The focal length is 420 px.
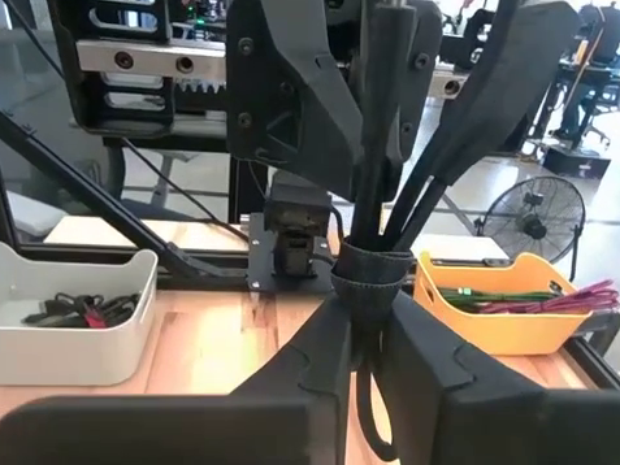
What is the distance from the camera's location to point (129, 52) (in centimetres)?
15.3

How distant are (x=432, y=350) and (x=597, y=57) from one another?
462.9 centimetres

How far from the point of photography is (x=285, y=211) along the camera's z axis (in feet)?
1.711

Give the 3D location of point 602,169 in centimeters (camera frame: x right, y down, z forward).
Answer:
(275.5, -59.3, 383.4)

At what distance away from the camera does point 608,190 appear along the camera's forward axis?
3.653 metres

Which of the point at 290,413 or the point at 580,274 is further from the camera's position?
the point at 580,274

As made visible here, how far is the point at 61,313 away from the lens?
468mm

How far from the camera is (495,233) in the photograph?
2.179 m

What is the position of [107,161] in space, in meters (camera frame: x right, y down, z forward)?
(-0.686, -0.239, 1.443)

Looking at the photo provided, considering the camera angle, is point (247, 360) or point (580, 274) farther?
point (580, 274)

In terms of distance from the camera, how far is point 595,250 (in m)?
2.661

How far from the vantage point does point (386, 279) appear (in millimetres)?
92

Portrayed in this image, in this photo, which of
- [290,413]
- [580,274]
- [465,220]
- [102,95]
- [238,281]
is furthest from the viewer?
[465,220]

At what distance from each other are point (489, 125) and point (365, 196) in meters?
0.030

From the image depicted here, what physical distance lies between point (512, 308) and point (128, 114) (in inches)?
20.61

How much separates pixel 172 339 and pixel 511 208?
2.062 metres

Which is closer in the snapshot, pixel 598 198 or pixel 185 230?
pixel 185 230

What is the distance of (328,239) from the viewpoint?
2.272 ft

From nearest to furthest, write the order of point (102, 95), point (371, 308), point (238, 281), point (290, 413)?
point (290, 413) < point (371, 308) < point (102, 95) < point (238, 281)

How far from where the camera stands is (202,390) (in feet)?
1.402

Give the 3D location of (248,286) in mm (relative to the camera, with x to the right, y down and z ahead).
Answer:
(-79, 70, 548)

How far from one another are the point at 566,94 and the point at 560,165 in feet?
2.332

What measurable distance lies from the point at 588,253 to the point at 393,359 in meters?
3.090
